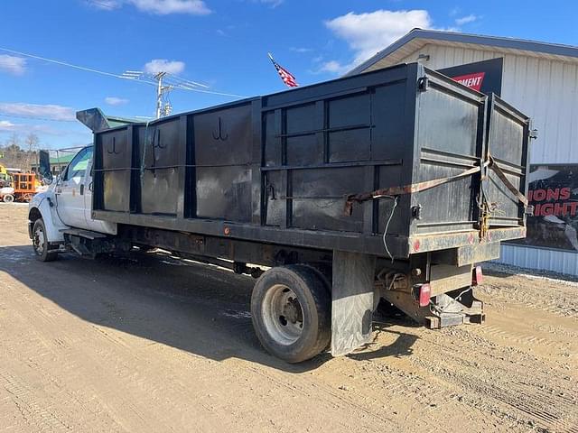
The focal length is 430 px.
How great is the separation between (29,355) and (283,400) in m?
2.69

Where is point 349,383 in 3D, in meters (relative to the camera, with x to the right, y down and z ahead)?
(0.54, 1.50, 3.84)

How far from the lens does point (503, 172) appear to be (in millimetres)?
4770

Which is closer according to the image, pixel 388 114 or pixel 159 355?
pixel 388 114

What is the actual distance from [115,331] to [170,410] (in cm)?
208

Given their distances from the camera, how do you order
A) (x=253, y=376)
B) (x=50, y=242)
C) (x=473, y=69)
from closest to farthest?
(x=253, y=376), (x=50, y=242), (x=473, y=69)

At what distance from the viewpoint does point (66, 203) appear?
343 inches

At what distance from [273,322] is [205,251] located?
1.82 m

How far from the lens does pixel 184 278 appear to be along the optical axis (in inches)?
315

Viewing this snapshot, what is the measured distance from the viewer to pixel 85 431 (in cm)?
305

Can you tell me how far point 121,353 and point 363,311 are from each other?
251 centimetres

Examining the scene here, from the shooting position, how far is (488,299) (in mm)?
6980

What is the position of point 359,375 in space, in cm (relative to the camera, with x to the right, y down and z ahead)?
(66, 149, 401)

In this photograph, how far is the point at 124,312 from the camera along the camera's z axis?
5.82 metres

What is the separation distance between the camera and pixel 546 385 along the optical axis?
12.7 feet

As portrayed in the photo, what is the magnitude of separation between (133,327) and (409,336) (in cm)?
332

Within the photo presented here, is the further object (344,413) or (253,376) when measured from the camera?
(253,376)

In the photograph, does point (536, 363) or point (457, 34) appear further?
point (457, 34)

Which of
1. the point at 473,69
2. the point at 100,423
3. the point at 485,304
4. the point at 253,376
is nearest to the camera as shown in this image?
the point at 100,423

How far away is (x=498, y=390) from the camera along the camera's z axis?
374 cm

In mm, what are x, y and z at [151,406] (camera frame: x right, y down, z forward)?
(-1088, 1502, 3396)

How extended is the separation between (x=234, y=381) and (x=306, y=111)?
102 inches

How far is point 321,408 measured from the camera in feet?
11.2
